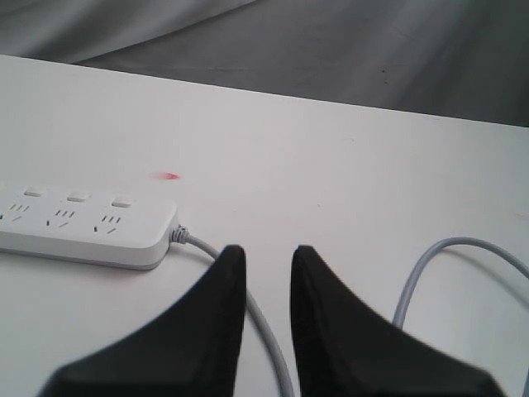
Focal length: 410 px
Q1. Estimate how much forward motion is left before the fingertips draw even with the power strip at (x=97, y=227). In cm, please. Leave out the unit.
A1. 21.6

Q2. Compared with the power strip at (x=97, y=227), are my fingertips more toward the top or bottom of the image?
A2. bottom

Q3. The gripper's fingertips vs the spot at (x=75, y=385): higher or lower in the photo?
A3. higher

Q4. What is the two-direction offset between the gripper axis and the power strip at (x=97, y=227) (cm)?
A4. 14.1 left, 8.6 down

